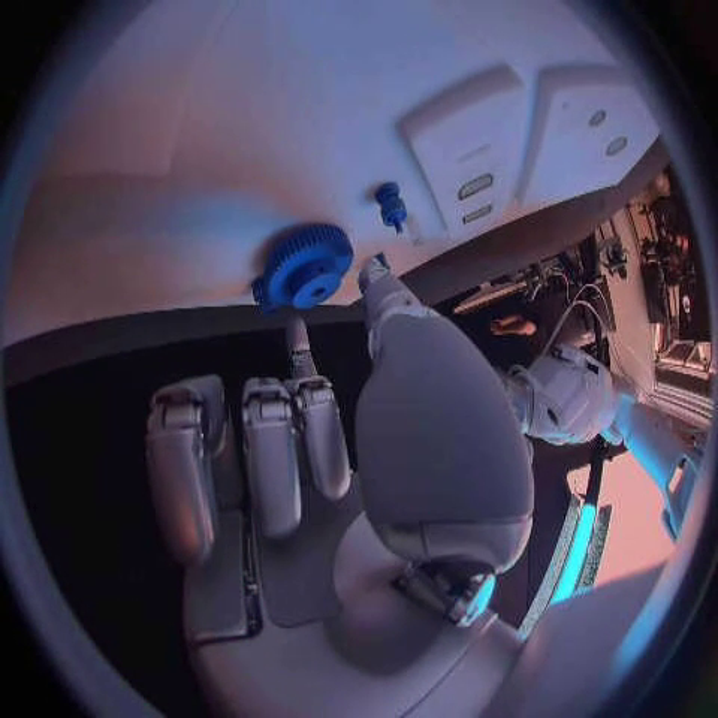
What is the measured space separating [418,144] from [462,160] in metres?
0.030

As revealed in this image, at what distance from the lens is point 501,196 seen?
4.14 inches

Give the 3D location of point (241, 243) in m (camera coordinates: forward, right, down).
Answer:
(0.094, -0.061, -0.051)

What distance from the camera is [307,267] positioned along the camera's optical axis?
4.54 inches

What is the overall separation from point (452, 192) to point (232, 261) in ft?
0.444

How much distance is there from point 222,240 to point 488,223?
0.208m

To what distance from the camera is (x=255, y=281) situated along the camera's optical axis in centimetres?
13.5

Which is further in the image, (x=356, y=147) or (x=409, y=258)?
(x=409, y=258)

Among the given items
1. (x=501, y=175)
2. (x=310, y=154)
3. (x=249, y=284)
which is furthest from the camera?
(x=249, y=284)

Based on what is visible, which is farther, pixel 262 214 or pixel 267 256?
pixel 267 256

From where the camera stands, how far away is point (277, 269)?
4.30 inches

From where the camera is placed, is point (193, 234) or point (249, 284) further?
point (249, 284)

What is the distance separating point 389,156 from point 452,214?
0.233ft

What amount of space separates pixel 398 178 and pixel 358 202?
0.025 meters

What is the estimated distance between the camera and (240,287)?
0.445 feet

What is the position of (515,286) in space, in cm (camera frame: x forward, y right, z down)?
(120.0, 122.1, -43.8)

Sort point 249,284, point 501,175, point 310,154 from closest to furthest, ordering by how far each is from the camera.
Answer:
point 310,154, point 501,175, point 249,284

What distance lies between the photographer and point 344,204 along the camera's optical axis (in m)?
0.098

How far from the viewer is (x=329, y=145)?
0.202 feet

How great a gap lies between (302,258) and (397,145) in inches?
2.74

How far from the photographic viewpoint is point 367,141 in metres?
0.064

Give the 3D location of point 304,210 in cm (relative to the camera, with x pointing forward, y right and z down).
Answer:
(9.2, -2.5, -6.2)

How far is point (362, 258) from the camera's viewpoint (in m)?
0.169
